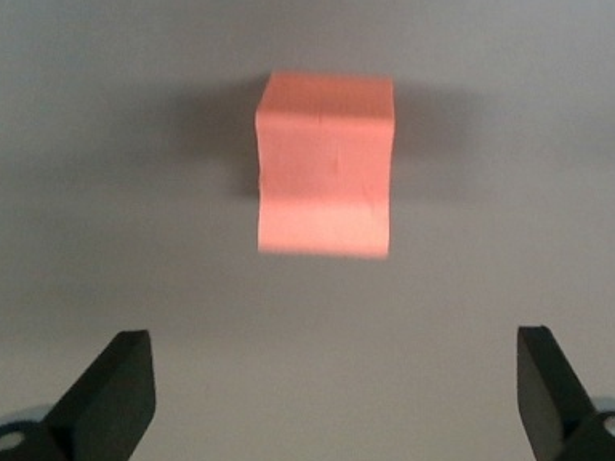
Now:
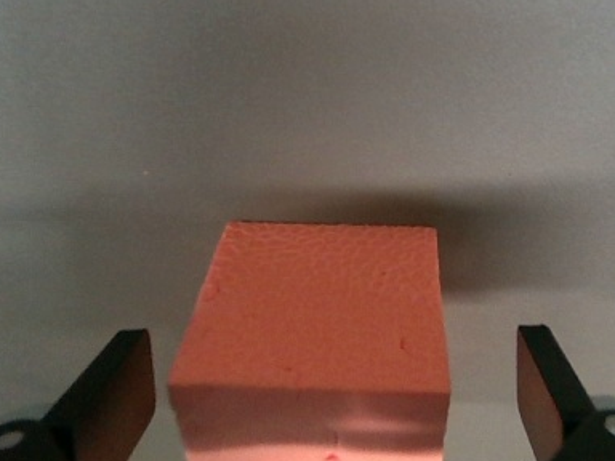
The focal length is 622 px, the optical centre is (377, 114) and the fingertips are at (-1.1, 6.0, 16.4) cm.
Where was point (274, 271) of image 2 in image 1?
[304, 89]
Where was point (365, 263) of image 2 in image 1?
[351, 92]
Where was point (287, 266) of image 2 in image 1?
[310, 88]
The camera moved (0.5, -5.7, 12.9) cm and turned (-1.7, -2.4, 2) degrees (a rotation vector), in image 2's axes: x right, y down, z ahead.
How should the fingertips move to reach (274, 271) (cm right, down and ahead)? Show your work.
Match in image 1: (304, 89)
Lens distortion: small
With the camera's turn undone = (304, 89) rotated by (1.7, 2.4, -2) degrees = (329, 73)
Shift in y = 73 - 271 = -198 px
Pixels from centre = 73 - 114 = -41 px
Depth = (focal length * move down - pixels from centre * move ahead) / shift = (622 * (-5.7) - (-41) * 12.9) / (-198) = (-3545.4 - (-528.9)) / (-198) = -3016.5 / (-198) = 15.2 cm
Right of the camera = (x - centre x) * depth / focal length = (274 - 377) * 15.2 / 622 = -2.5 cm
Down from the camera = (y - centre y) * depth / focal length = (271 - 114) * 15.2 / 622 = 3.8 cm
From the fingertips = (right, down, depth) - fingertips = (-2.5, 3.8, 15.2) - (-1.1, 6.0, 16.4) = (-1.4, -2.2, -1.2) cm
Between the fingers? no
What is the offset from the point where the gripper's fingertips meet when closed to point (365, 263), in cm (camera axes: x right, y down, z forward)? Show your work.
Match in image 1: (351, 92)
Lens distortion: small
With the camera's turn undone = (351, 92) rotated by (1.7, 2.4, -2) degrees = (376, 74)
Shift in y = 74 - 263 = -189 px
Pixels from centre = 74 - 114 = -40 px
Depth = (focal length * move down - pixels from centre * move ahead) / shift = (622 * (-5.7) - (-40) * 12.9) / (-189) = (-3545.4 - (-516)) / (-189) = -3029.4 / (-189) = 16.0 cm
Right of the camera = (x - centre x) * depth / focal length = (365 - 377) * 16.0 / 622 = -0.3 cm
Down from the camera = (y - centre y) * depth / focal length = (263 - 114) * 16.0 / 622 = 3.8 cm
From the fingertips = (right, down, depth) - fingertips = (-0.3, 3.8, 16.0) - (-1.1, 6.0, 16.4) = (0.8, -2.2, -0.4) cm
Between the fingers? no
